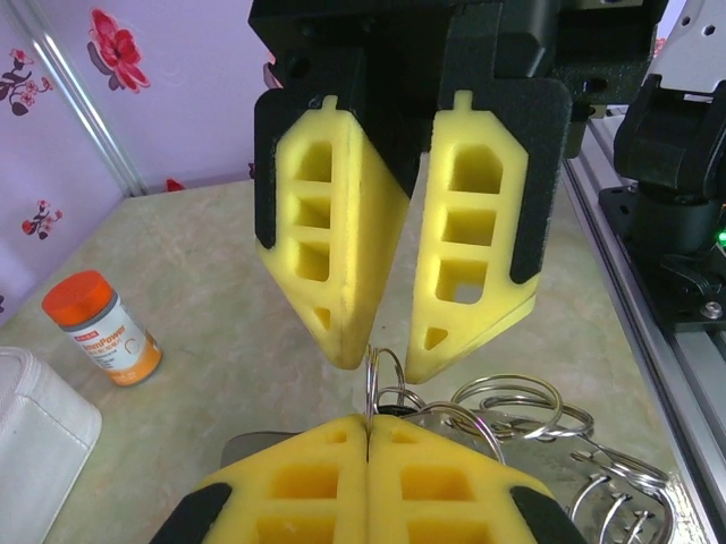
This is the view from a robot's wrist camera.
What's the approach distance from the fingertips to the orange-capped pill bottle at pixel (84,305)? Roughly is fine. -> Estimated 24 centimetres.
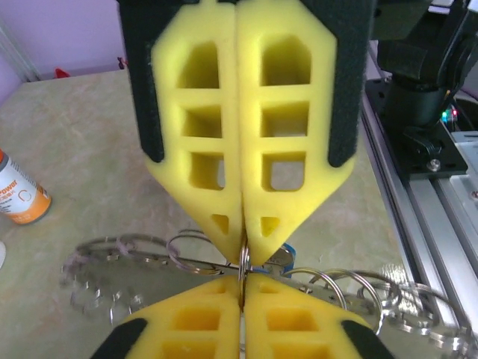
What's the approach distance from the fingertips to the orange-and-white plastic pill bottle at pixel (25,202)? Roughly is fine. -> Estimated 23 centimetres.
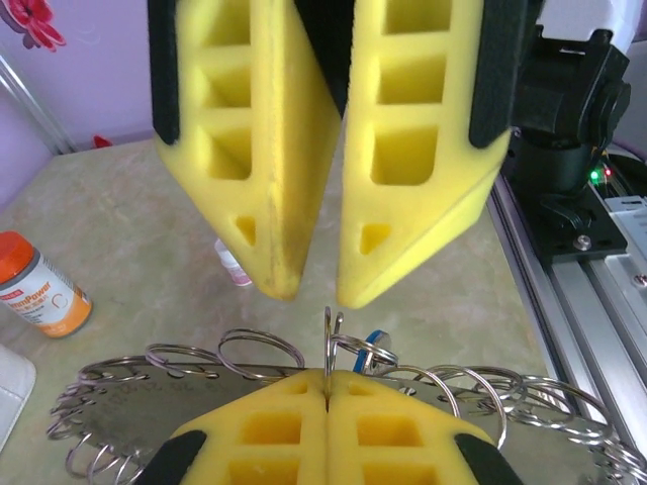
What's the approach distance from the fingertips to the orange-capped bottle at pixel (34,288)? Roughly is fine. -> Estimated 22 centimetres.
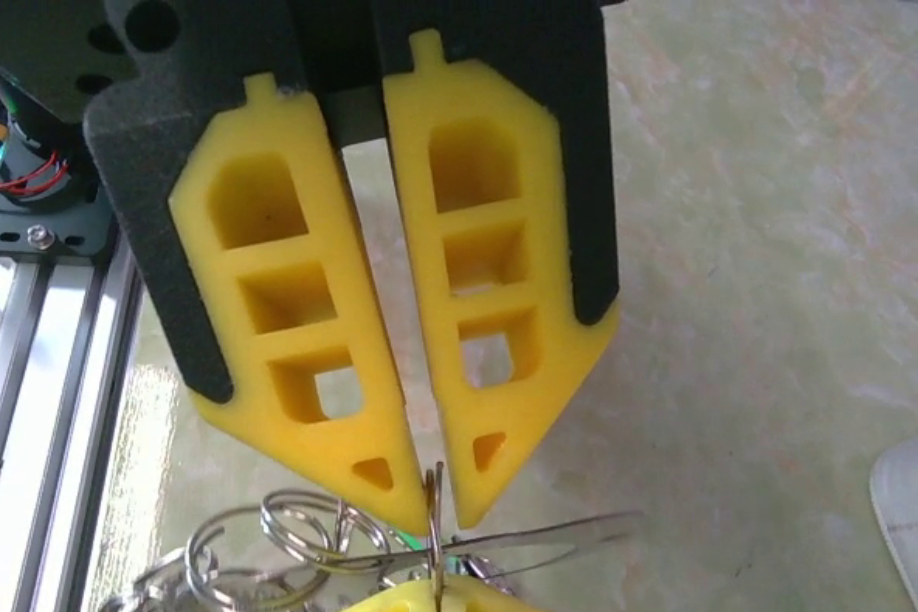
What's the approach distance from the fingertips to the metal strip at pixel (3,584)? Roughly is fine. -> Estimated 14 centimetres.
